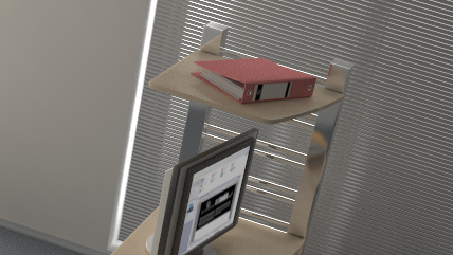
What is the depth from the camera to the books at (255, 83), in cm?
310.9
